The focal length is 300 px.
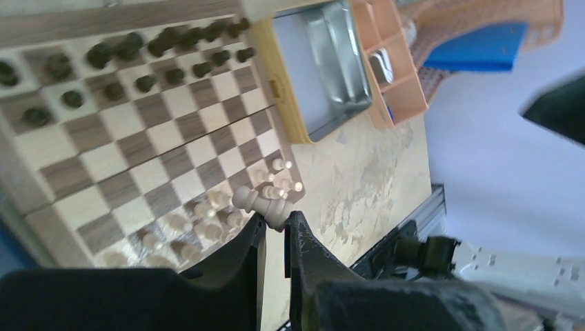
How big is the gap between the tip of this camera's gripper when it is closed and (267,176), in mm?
253

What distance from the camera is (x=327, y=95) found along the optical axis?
0.521 meters

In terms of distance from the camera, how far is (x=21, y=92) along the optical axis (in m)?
0.233

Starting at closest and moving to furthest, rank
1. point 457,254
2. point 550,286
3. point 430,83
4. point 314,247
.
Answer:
point 314,247, point 550,286, point 457,254, point 430,83

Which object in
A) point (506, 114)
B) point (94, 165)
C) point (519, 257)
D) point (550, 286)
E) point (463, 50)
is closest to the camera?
point (94, 165)

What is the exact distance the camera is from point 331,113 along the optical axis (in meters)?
0.529

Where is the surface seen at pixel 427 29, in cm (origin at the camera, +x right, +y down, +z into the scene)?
(29.8, -31.6, 67.2)

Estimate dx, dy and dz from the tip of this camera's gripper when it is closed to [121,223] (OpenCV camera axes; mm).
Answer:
(-161, 28, 135)

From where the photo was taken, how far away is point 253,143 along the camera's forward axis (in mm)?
386

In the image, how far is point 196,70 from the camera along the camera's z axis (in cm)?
32.5

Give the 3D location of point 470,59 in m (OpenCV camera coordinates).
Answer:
(0.338, -0.212, 0.573)

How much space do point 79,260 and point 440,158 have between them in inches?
33.20

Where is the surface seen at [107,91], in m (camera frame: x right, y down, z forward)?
(-0.174, -0.071, 0.271)

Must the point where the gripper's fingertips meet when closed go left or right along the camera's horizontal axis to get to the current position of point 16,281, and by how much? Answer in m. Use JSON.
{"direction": "left", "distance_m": 0.023}

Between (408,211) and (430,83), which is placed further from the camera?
(408,211)

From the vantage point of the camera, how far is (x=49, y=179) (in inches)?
9.65

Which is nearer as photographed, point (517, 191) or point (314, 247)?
point (314, 247)

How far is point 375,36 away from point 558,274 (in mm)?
465

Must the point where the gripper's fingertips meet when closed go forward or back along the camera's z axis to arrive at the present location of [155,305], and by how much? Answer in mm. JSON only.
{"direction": "back", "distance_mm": 115}

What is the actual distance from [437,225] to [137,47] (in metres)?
0.856

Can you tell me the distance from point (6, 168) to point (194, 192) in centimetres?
15.5

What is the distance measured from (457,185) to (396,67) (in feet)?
1.472

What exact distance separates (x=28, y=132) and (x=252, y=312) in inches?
10.30

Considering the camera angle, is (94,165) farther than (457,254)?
No

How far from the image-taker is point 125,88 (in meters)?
0.282

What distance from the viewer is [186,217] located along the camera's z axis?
0.328 metres

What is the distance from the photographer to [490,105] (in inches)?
28.03
